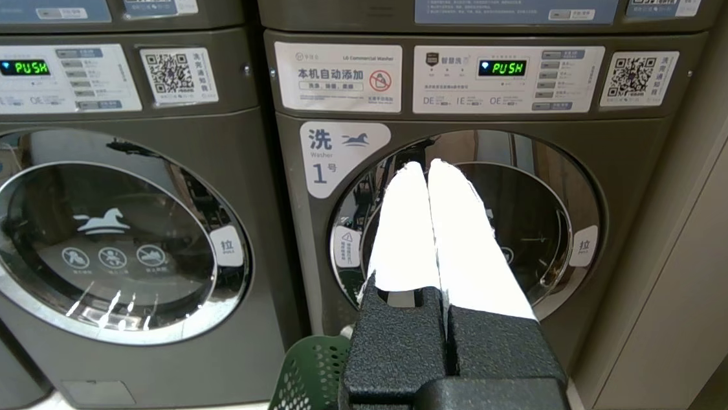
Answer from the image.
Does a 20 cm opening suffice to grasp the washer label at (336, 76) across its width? Yes
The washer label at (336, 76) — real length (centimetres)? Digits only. 18.8
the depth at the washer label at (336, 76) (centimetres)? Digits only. 63.5
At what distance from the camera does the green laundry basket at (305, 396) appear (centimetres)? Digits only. 102.8
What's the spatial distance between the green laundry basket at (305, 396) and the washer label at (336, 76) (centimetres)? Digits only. 78.8
